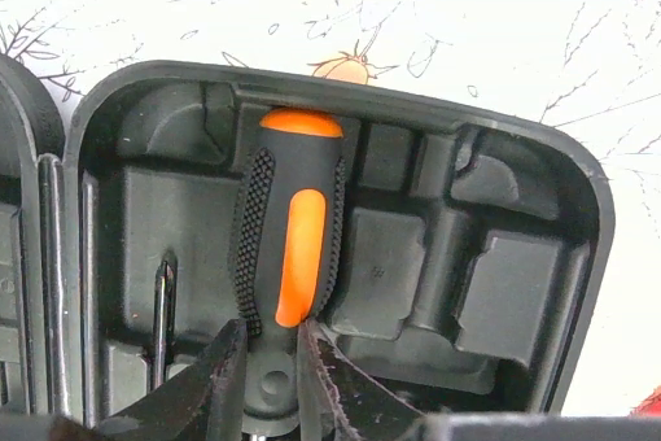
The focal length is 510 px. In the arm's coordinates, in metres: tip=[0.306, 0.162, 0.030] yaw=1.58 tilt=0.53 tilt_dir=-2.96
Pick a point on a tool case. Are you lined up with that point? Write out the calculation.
Tool case: pixel (12, 241)
Going straight down, the gripper lands at: (271, 329)
Error right in the picture ≈ -0.075 m
Error up in the picture ≈ 0.026 m
Picture right, in the arm's axes = (cos(yaw), sin(yaw)) = (cos(1.58), sin(1.58)) = (-0.009, 1.000)
Picture up, in the arm's axes = (-sin(yaw), cos(yaw)) = (-1.000, -0.009)
Move = error right × picture right + error up × picture up = -0.075 × (-0.009, 1.000) + 0.026 × (-1.000, -0.009) = (-0.025, -0.075) m
Target = tip + move = (0.306, 0.162) + (-0.025, -0.075) = (0.281, 0.087) m
Distance to move = √((-0.025)² + (-0.075)²) = 0.079 m
Lined up (within 0.02 m)? 0.079 ≥ 0.02, so no
